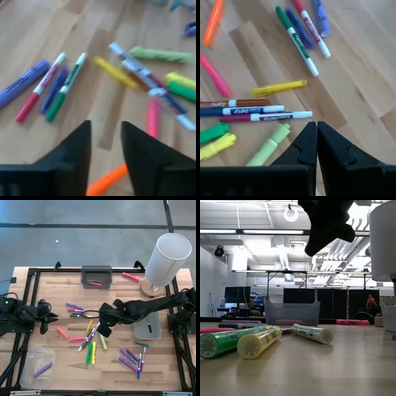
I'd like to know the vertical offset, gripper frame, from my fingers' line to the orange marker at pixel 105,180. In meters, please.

Should be 0.110 metres down.

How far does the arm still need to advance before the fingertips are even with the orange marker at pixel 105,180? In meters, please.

0.071 metres or so.

